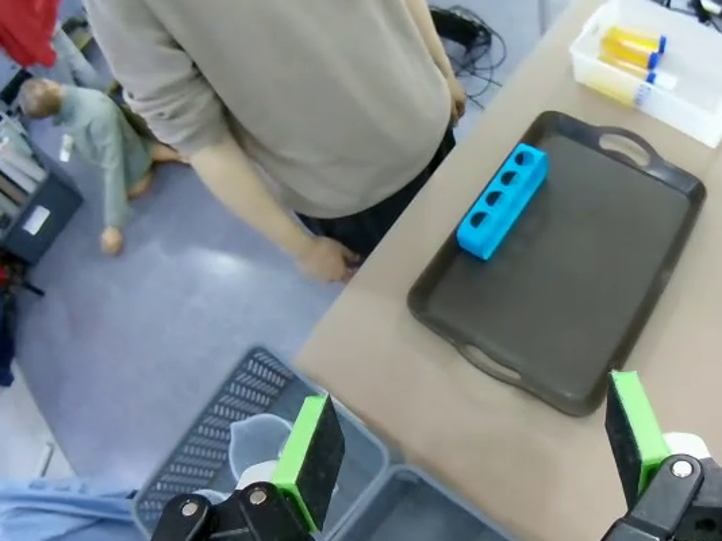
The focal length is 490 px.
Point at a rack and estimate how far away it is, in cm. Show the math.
Pixel: (504, 202)
Edge pixels: (467, 252), (541, 150)
Size in pixels = √((541 - 467)² + (252 - 150)²) = 126 px
Actual size ≈ 17.9 cm
Depth = focal length · actual size / size in pixels = 490 · 17.9 / 126 = 69.6 cm
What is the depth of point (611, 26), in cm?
78.5
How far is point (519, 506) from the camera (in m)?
0.543
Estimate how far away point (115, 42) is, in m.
0.430
